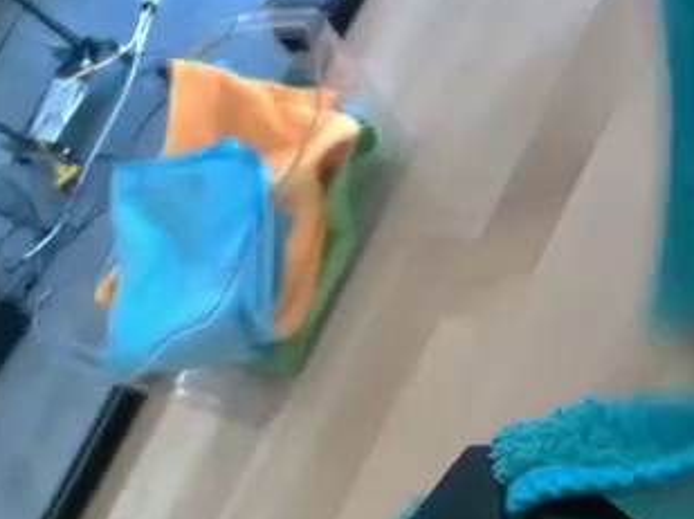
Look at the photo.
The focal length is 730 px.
the blue towel seen at (x=196, y=232), width about 10.6 cm
